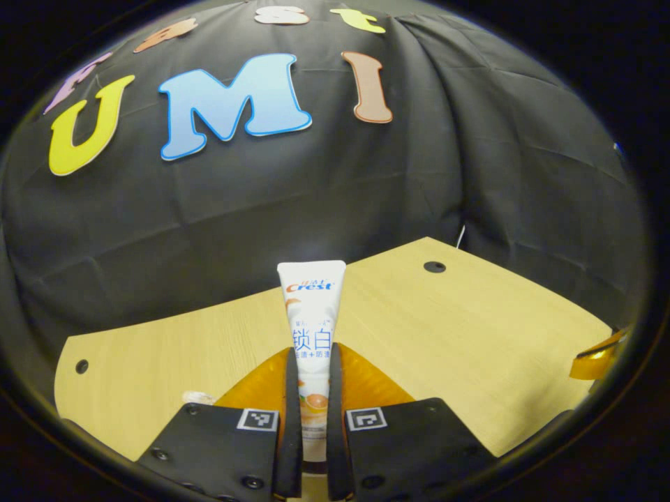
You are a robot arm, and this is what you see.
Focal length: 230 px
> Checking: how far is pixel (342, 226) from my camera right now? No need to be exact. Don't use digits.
twenty-five inches
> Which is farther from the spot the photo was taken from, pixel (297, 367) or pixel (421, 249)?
pixel (421, 249)
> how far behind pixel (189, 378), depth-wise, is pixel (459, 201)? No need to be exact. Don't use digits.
twenty-three inches
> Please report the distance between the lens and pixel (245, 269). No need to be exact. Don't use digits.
twenty-one inches
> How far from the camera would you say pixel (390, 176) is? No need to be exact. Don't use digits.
twenty-six inches
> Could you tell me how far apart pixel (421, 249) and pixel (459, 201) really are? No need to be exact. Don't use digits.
fifteen inches
